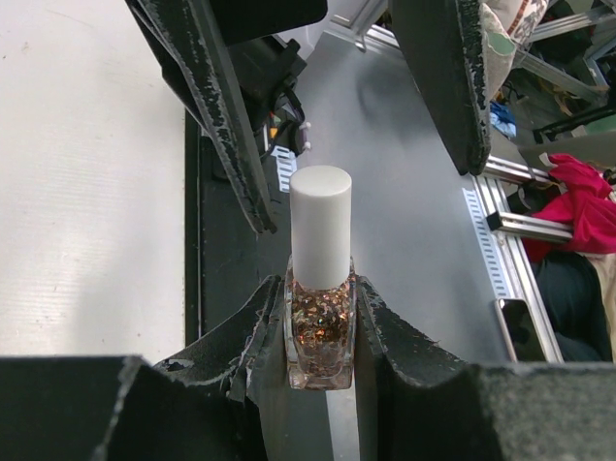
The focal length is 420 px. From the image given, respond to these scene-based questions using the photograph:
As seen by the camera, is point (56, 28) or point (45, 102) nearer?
point (45, 102)

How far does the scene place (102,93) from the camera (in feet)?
1.575

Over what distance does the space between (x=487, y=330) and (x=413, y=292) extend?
5.58 inches

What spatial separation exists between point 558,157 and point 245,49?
752mm

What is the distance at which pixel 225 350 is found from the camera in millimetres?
83

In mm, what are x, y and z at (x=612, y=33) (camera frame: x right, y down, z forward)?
(2140, -1387, 2843)

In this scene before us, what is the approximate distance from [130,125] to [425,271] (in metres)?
0.429

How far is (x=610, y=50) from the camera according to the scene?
2.991 m

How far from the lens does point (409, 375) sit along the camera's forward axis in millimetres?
66

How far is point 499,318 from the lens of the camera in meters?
0.635

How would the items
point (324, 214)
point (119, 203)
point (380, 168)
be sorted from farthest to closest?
point (380, 168) → point (119, 203) → point (324, 214)

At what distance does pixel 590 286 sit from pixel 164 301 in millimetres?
850

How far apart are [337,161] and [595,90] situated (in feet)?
10.937

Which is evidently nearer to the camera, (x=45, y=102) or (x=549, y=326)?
(x=45, y=102)

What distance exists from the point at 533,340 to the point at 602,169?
1.469 feet

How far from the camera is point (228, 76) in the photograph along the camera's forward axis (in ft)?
0.321

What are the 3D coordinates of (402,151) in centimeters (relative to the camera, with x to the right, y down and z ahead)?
(15.9, -13.3, 70.6)

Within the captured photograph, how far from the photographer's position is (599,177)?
31.60 inches

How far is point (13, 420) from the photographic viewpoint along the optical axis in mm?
31

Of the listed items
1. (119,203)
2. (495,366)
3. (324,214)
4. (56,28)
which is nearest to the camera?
(495,366)

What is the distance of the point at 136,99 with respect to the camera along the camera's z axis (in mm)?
498

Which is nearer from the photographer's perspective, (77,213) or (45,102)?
(77,213)

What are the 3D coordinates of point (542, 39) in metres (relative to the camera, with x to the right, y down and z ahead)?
(1.612, -1.316, 2.807)
